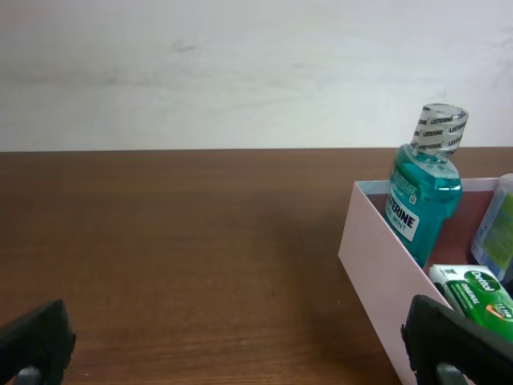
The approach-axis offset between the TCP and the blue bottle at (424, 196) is 16 centimetres.
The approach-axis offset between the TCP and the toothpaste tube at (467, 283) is 17 centimetres.
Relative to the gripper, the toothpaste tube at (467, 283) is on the right.
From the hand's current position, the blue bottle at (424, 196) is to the right.
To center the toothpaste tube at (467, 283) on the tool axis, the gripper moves 20 centimetres to the right and 13 centimetres down.
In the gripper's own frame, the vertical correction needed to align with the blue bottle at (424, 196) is 4 centimetres down.
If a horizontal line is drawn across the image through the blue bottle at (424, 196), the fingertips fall below it.
